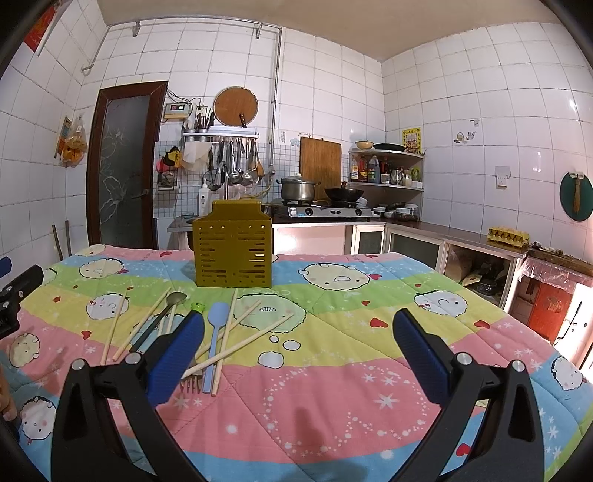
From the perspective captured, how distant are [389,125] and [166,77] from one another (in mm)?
2322

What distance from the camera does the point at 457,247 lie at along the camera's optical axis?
4.004 feet

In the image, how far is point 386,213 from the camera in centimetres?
204.5

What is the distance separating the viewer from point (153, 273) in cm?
43.9

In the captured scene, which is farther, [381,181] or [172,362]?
[381,181]

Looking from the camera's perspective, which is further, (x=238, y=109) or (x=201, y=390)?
(x=238, y=109)

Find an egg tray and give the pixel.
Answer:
[508,235]

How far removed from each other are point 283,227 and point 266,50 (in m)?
1.717

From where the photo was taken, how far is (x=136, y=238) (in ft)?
4.892

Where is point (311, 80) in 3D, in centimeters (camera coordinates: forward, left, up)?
(179.2, -13.5, 156.4)

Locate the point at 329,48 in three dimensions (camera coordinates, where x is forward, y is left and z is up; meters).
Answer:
(1.773, -0.342, 2.091)

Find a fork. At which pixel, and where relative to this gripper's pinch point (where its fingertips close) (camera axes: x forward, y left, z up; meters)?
(190, 383), offset (0.049, 0.108, -0.104)

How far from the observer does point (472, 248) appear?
1079mm

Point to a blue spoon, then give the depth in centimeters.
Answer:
(213, 340), 25.2 centimeters

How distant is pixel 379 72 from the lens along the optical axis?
6.884 ft

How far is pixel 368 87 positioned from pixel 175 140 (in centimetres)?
210.7

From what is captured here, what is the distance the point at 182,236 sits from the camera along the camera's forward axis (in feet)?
3.884

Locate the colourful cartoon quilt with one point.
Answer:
[333, 333]

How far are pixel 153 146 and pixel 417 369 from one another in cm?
192.8

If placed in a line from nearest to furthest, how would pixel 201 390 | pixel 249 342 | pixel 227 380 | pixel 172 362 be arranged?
pixel 172 362 < pixel 201 390 < pixel 227 380 < pixel 249 342

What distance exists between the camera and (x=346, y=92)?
1.971 m
